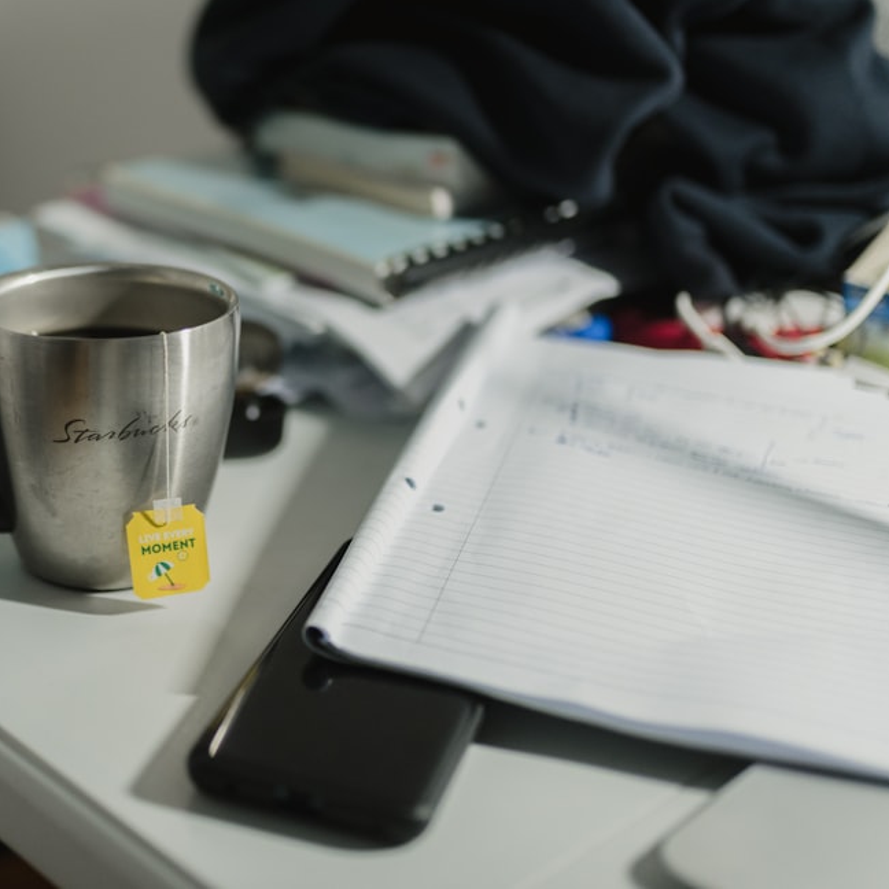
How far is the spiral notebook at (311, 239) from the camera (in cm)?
67.7
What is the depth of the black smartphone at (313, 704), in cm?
33.2
